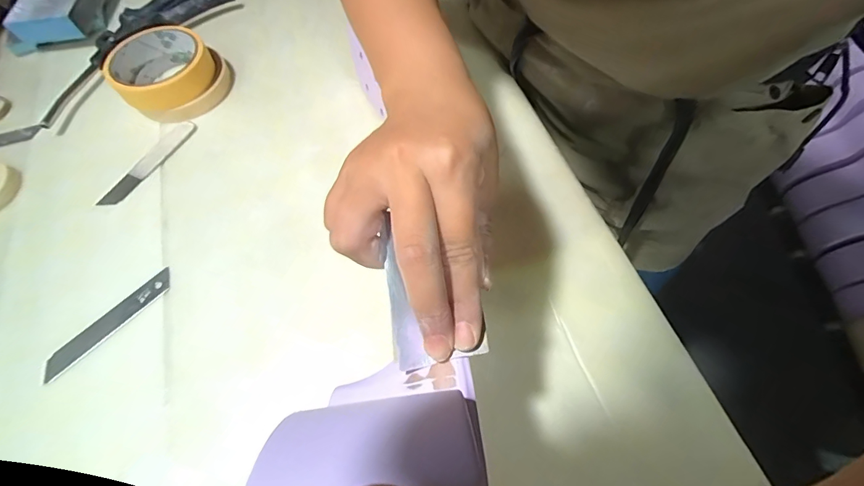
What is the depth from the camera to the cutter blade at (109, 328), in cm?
30.5
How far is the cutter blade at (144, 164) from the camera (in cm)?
37.2
